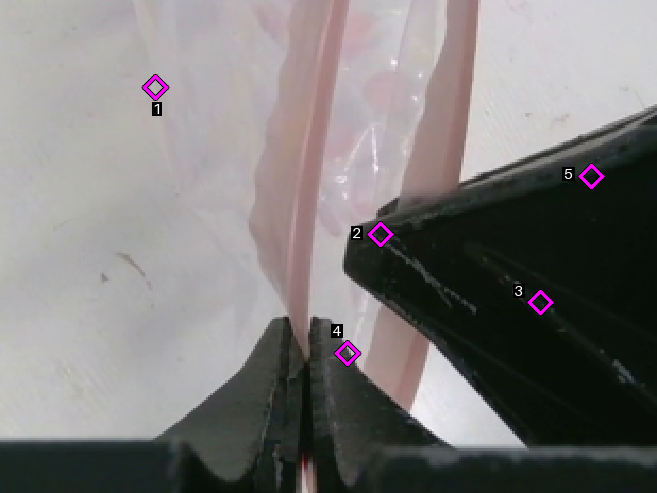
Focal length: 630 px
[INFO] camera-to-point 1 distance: 357 millimetres
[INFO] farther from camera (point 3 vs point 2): point 2
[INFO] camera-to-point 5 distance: 98 millimetres
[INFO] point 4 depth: 118 millimetres
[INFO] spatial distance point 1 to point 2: 264 millimetres
